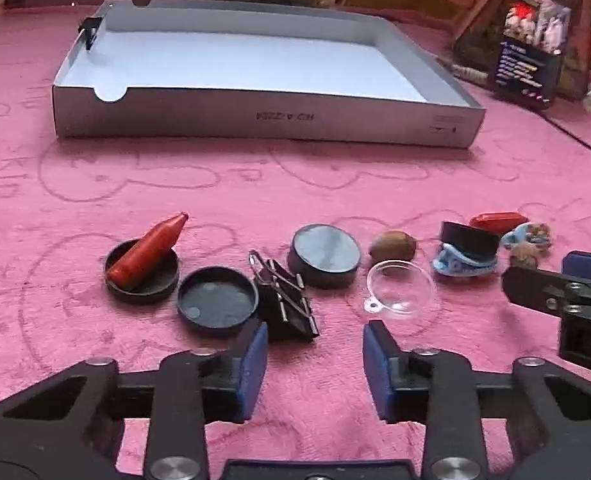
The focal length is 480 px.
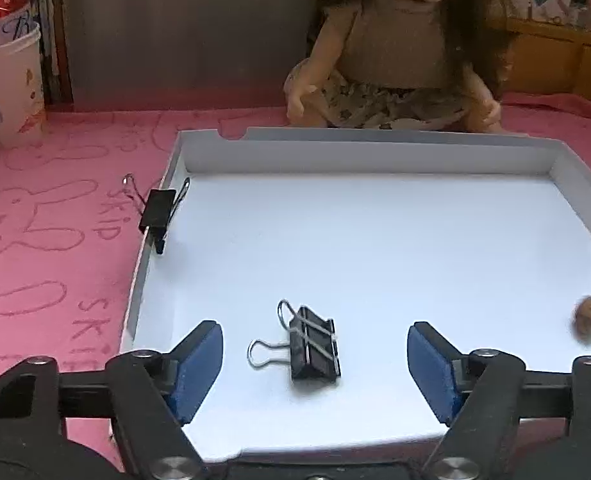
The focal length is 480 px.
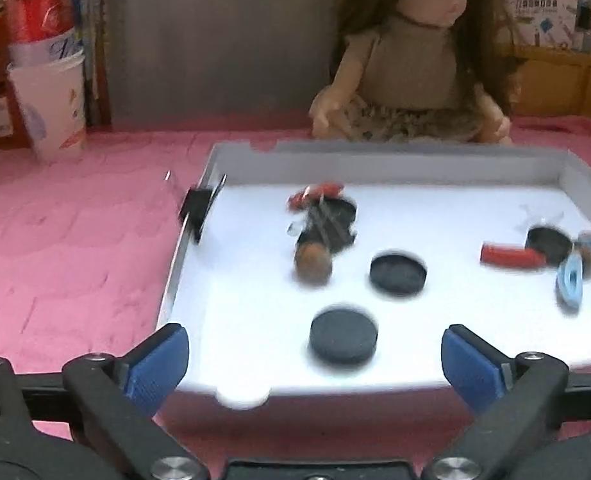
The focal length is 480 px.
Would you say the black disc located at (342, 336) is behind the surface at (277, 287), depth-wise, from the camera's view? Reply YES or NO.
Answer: NO
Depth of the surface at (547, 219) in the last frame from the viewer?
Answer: about 13.1 inches
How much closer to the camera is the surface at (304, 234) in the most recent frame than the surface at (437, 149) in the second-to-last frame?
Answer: 2.0 inches
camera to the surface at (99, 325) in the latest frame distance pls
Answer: about 9.7 inches
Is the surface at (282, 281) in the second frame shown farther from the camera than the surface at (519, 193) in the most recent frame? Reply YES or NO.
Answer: NO
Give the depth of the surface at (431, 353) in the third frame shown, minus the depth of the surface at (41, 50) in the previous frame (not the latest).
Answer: -5.9 inches
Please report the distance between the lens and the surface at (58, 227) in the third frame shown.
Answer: about 12.8 inches
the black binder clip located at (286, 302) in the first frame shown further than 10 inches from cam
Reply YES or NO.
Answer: NO
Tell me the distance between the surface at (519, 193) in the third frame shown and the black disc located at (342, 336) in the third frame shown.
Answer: about 9.0 inches
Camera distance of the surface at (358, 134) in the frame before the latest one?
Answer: about 13.2 inches
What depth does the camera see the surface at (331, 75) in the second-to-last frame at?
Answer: about 15.1 inches
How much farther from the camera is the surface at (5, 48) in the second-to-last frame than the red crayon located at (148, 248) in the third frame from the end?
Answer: 4.5 inches
